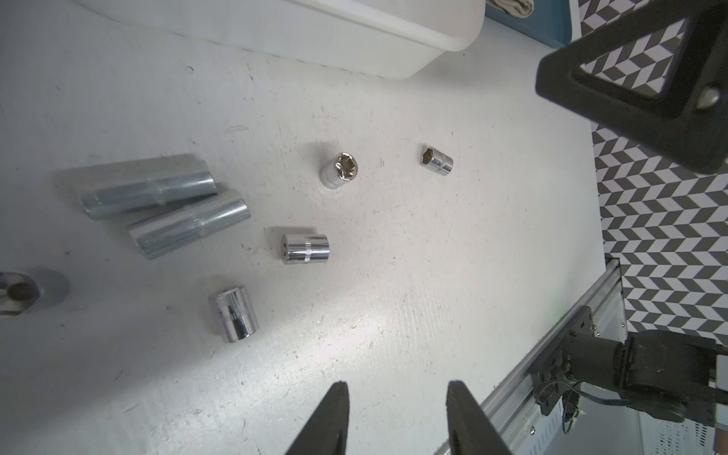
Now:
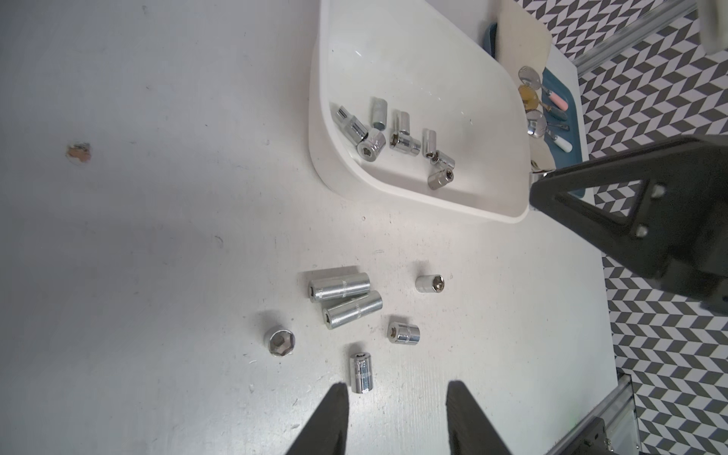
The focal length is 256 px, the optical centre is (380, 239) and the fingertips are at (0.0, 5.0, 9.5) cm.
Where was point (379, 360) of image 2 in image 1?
[275, 292]
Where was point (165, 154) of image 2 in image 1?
out of view
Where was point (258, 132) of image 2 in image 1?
out of view
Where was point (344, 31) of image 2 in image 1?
out of view
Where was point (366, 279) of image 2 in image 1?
[203, 172]
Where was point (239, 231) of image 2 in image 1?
out of view
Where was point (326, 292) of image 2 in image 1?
[112, 197]
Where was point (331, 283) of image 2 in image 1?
[124, 182]
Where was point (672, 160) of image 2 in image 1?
out of view
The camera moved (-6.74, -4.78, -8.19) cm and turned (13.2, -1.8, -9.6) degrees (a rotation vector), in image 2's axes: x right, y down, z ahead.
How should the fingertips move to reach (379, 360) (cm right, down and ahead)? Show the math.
Same point in image 1: (275, 292)
Lens distortion: small
With the camera's turn undone = (275, 292) rotated by (-13.2, 1.8, 9.6) degrees = (264, 337)
Parallax in x = 264 - 379 = -115 px
Pixels from centre = 264 - 380 = -116 px
Depth = (focal length * move right - pixels from centre * move ahead) / parallax = (256 * (-6.74) - (-116) * (-8.19)) / (-115) = (-1725.44 - 950.04) / (-115) = -2675.48 / (-115) = 23.3 cm
Right of the camera ≈ -0.1 cm
Down from the camera ≈ 10.4 cm
Offset = (right, down, depth) - fingertips = (-0.1, 10.4, 23.3) - (0.0, 5.0, 9.5) = (-0.1, 5.4, 13.8) cm
Would the fingertips close on that exact spot? no
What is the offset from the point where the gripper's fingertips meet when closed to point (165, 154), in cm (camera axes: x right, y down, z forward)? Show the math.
Same point in image 1: out of view, so can't triangulate
Estimated depth ≈ 16.1 cm
Right of the camera ≈ -13.6 cm
Down from the camera ≈ -5.0 cm
Offset = (right, down, depth) - fingertips = (-13.6, -5.0, 16.1) - (0.0, 5.0, 9.5) = (-13.6, -10.0, 6.6) cm
Would the fingertips close on that exact spot? no
